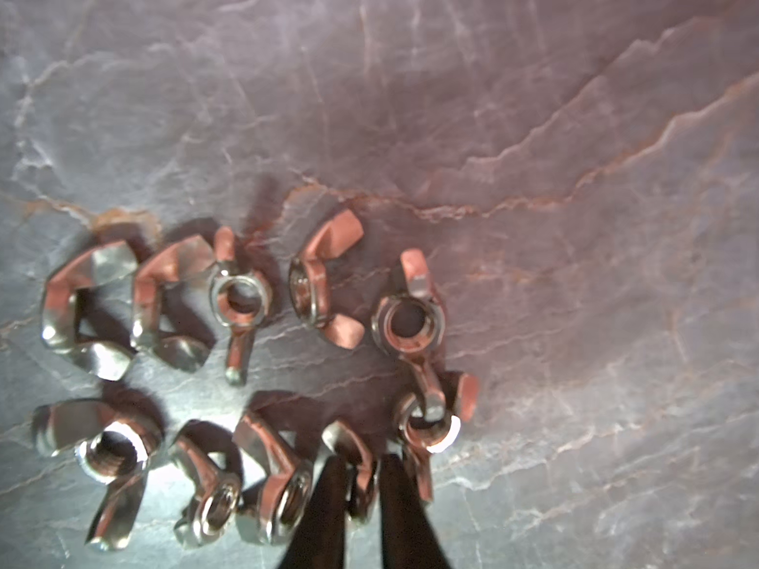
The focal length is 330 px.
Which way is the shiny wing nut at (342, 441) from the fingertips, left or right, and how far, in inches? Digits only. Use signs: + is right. -0.2
